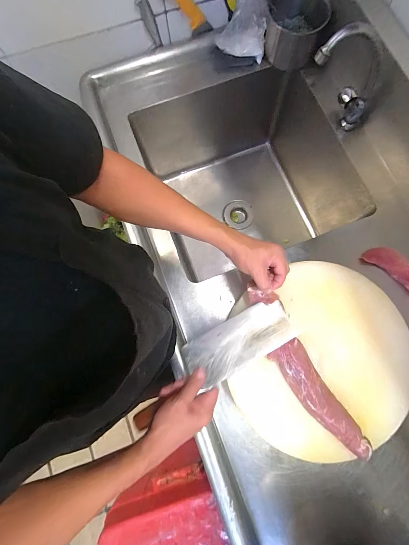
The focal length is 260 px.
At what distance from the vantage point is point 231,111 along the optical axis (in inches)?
31.84

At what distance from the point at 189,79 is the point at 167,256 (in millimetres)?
520

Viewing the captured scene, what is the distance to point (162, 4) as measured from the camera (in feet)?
1.930

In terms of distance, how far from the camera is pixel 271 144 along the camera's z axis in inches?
39.18

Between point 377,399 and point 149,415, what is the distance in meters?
0.397

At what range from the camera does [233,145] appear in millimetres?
962

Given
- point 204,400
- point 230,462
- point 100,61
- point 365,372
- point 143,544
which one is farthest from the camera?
point 143,544

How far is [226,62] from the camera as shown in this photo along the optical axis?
0.695 meters

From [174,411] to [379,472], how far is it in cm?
44.7

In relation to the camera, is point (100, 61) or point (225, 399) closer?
point (225, 399)

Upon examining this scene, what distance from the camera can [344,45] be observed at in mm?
601

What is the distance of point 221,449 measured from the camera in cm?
51.8

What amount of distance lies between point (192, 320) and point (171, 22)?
29.55 inches

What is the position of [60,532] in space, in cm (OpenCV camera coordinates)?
(-16.5, 29.9, 31.2)

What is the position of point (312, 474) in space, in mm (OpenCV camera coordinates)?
(221, 412, 524)

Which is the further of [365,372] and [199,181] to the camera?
[199,181]

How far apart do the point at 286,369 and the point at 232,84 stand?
2.501ft

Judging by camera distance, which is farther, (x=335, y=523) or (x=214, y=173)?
(x=214, y=173)

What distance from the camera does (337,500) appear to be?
0.525 meters

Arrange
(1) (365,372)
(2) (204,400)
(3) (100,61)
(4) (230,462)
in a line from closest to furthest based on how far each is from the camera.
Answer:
(2) (204,400) → (1) (365,372) → (4) (230,462) → (3) (100,61)

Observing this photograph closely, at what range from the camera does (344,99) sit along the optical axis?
621 millimetres

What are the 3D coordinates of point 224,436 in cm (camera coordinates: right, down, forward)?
(4.2, 32.4, 51.6)

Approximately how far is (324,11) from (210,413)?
92.8 cm
